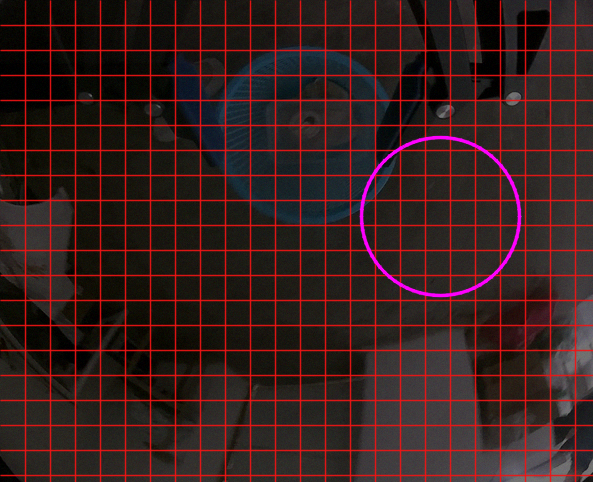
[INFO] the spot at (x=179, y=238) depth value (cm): 75.5
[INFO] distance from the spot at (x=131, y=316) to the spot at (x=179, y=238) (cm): 87.2
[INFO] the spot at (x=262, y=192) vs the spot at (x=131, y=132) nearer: spot at (x=262, y=192)
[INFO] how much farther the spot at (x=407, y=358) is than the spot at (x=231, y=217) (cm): 12.8
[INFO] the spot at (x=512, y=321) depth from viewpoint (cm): 62.7
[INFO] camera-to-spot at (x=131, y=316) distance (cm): 121.4
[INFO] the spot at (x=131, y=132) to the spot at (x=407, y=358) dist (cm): 115.6
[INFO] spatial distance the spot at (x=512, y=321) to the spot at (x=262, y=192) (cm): 92.0
